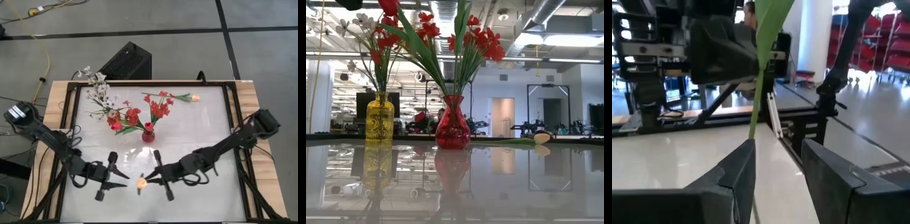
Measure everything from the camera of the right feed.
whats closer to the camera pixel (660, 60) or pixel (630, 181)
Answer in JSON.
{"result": "pixel (660, 60)"}
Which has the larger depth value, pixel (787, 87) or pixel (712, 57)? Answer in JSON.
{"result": "pixel (787, 87)"}
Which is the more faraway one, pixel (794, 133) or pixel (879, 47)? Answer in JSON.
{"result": "pixel (879, 47)"}
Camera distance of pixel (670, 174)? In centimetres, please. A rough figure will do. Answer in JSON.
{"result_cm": 43}
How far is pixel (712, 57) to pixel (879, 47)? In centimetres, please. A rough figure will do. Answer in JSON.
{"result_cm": 567}
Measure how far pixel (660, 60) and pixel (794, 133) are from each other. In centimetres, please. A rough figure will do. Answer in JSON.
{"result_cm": 60}
